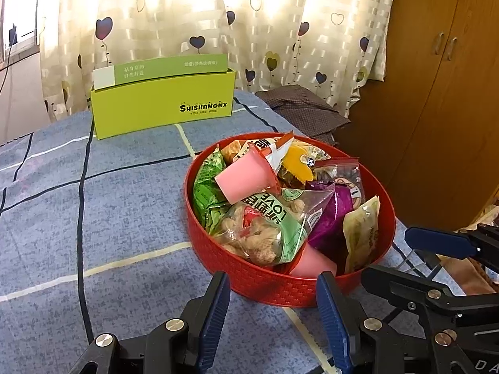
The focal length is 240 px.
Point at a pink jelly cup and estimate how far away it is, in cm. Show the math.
Location: (249, 176)
Opposite edges: (223, 193), (269, 164)
Apparent size = √((269 − 223)² + (193 − 164)²) = 54 px
Actual size ≈ 4.2 cm
Distance from the camera = focal length × actual size ÷ apparent size = 240 × 4.2 ÷ 54 = 18.7 cm
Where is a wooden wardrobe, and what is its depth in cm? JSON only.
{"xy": [441, 133], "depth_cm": 70.0}
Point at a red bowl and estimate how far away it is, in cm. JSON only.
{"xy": [258, 283], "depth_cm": 17.5}
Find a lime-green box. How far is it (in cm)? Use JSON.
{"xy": [123, 108], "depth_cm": 33.4}
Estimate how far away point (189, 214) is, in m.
0.193
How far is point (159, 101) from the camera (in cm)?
36.4
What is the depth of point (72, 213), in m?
0.225
